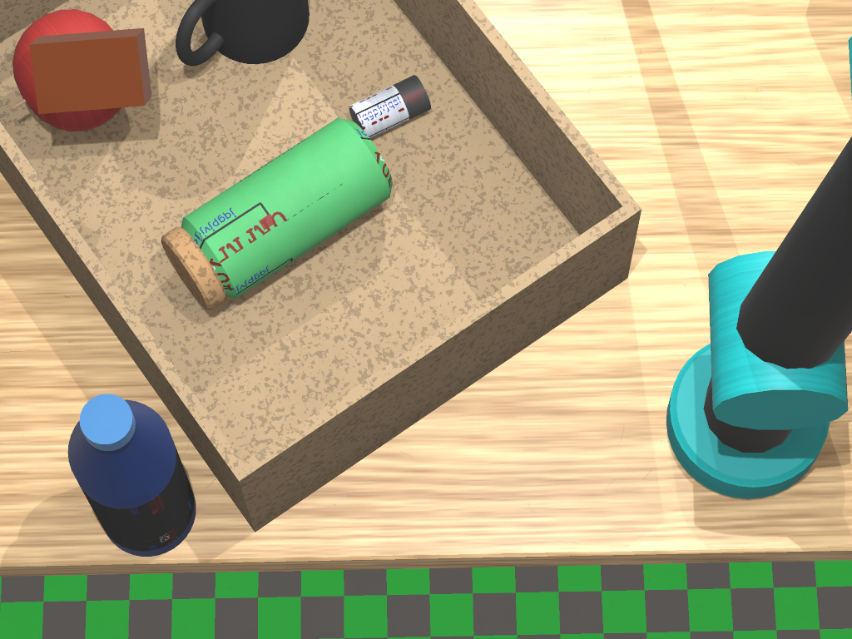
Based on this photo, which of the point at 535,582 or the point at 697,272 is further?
the point at 535,582

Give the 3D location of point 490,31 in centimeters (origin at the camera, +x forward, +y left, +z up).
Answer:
(148.3, -4.1, 18.4)

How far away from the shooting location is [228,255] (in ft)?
4.91

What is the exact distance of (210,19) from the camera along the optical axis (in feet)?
5.14

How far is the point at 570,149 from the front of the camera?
1.47 metres

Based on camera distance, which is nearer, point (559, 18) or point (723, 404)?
point (723, 404)

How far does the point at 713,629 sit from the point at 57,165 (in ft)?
3.07

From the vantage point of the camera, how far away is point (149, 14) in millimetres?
1620

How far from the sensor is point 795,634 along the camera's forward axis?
224.0 centimetres

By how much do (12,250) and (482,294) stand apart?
317 mm

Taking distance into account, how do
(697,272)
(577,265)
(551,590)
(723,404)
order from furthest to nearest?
(551,590)
(697,272)
(577,265)
(723,404)

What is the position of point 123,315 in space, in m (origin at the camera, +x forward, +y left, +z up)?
(1.420, 0.184, 0.002)

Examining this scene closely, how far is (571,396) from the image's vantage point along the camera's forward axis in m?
1.52

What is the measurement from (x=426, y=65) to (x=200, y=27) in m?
0.16

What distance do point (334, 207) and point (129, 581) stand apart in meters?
0.85

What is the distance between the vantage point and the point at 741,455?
1474 millimetres

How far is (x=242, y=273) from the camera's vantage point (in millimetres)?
1503

